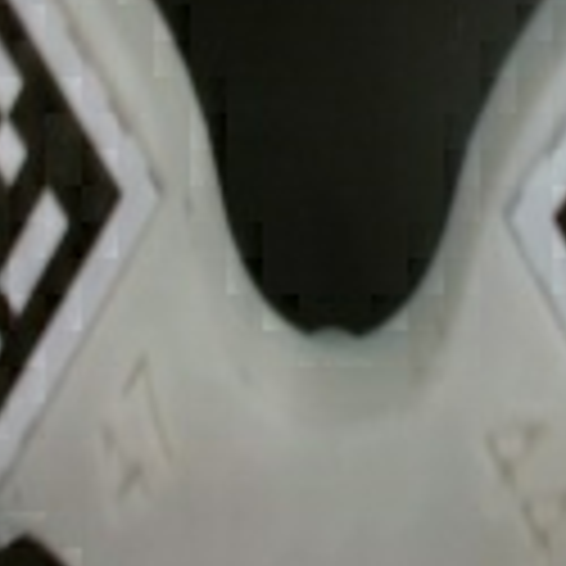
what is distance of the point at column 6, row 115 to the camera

63mm

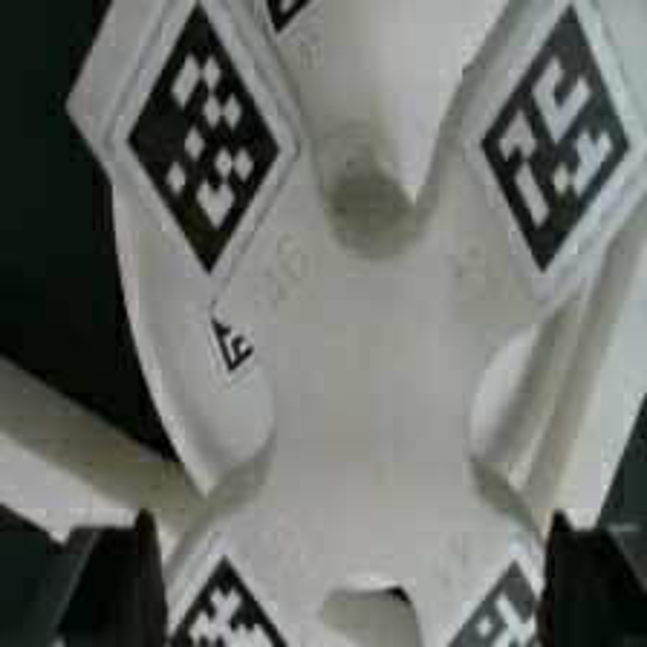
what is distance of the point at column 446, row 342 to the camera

94mm

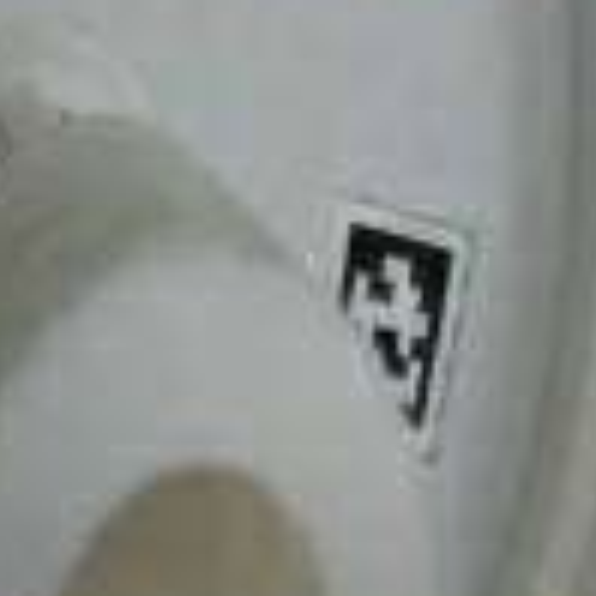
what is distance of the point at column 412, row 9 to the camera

172mm

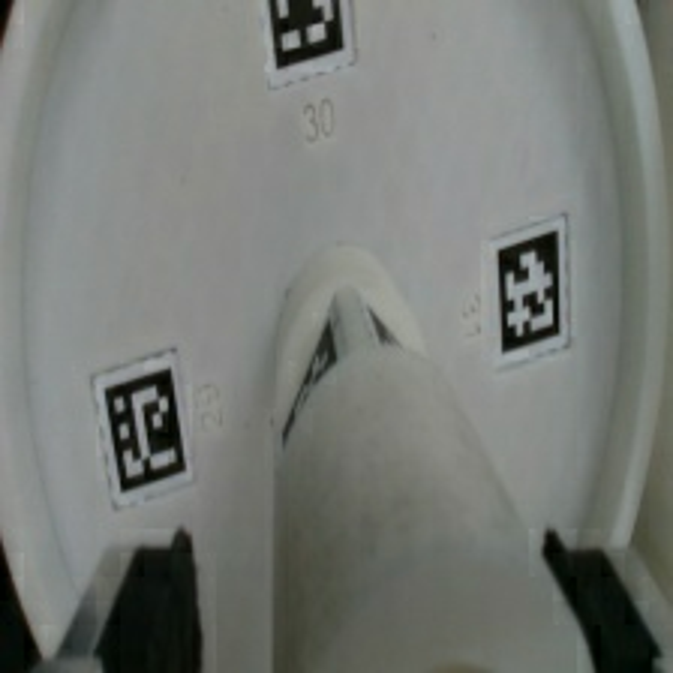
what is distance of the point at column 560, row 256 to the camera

158mm

